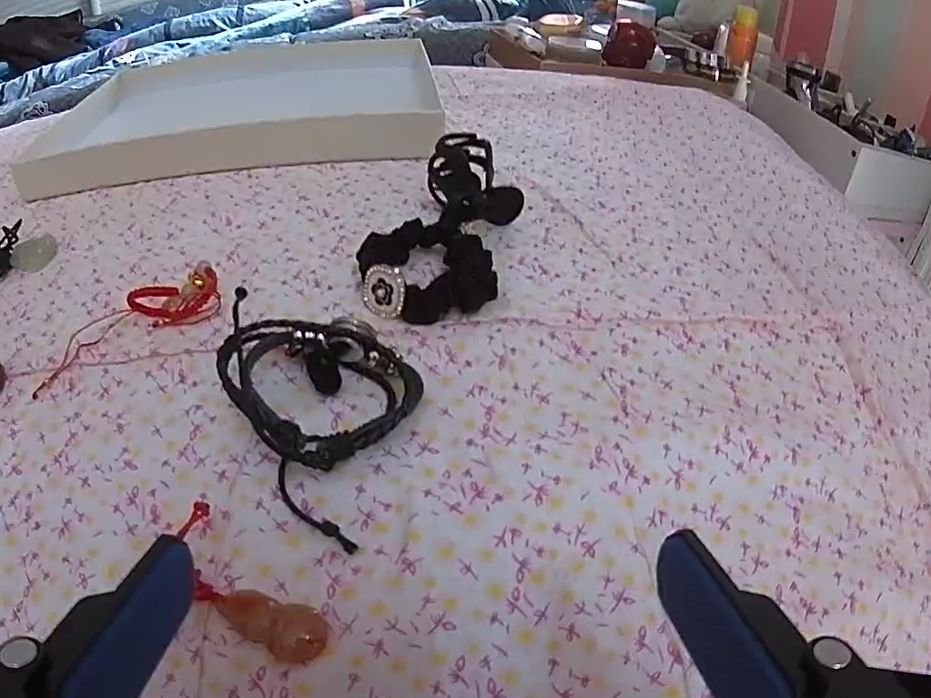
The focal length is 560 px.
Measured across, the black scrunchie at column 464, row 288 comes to 5.9 cm.
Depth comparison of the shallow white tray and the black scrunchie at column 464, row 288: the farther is the shallow white tray.
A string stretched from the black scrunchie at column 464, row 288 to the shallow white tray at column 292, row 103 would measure 31.9 cm.
